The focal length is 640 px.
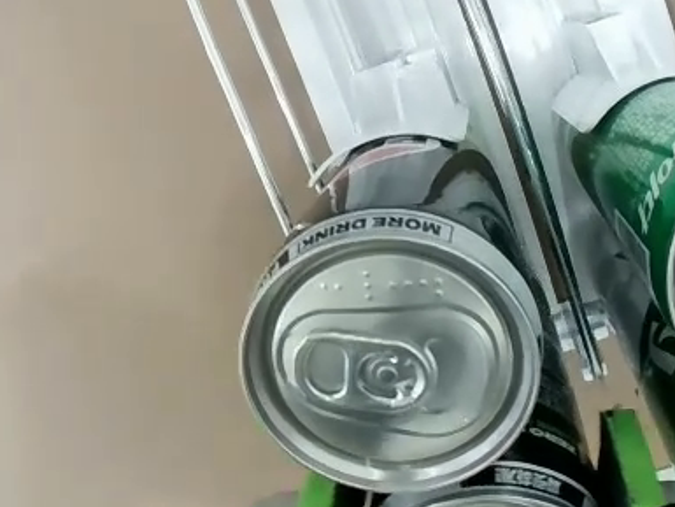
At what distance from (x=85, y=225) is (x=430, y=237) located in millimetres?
222

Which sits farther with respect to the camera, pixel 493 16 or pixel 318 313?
pixel 493 16

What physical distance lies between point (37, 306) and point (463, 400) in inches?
10.49

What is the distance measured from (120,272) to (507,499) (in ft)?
0.743

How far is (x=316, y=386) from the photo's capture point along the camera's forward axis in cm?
11.5

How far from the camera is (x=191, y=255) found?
27.7cm

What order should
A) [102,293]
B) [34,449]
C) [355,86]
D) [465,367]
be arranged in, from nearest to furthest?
[465,367] → [355,86] → [102,293] → [34,449]

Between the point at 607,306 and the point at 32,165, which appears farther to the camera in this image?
the point at 32,165

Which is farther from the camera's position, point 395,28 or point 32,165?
point 32,165

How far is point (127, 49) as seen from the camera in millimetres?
247

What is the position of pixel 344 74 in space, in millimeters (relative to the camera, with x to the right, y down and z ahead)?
(2, -66, 227)

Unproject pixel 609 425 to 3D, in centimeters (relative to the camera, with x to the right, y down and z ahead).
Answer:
(5.8, 3.7, 12.6)

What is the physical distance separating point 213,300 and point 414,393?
18.9 cm

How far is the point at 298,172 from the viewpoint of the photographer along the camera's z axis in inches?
10.00

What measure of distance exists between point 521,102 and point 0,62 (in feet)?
0.754

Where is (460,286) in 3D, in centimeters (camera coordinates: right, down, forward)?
(2.0, 0.5, 10.3)

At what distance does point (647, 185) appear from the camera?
11.6cm

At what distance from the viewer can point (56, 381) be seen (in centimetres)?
32.0

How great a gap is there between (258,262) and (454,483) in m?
0.176

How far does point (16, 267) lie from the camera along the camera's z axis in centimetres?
29.8

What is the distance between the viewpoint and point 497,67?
0.217m

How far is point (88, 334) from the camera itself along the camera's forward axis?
0.996 ft

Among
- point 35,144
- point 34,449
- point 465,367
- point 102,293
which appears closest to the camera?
point 465,367
